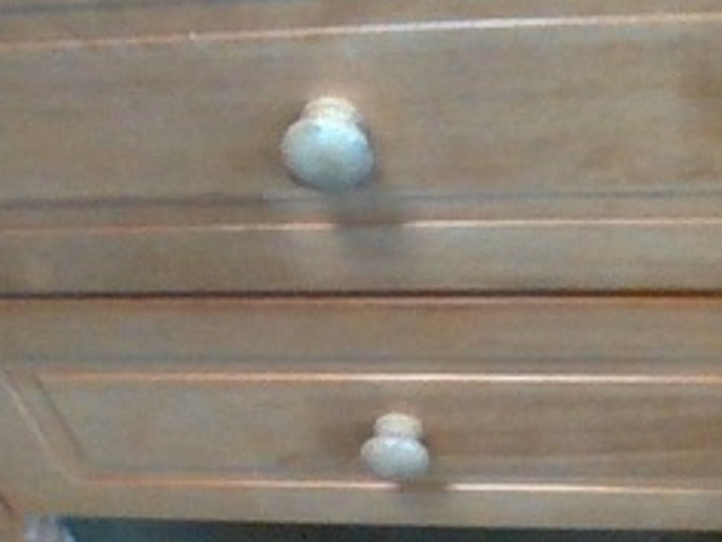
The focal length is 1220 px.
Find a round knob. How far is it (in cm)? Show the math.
Pixel: (325, 148)
Endpoints: (327, 99), (327, 191)
Apparent size = 191 - 99 = 92 px
Actual size ~ 2.5 cm
Depth = focal length * actual size / apparent size = 1220 * 2.5 / 92 = 33.2 cm
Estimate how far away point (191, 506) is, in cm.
53.6
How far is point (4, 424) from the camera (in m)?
0.49
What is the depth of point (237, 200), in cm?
37.2
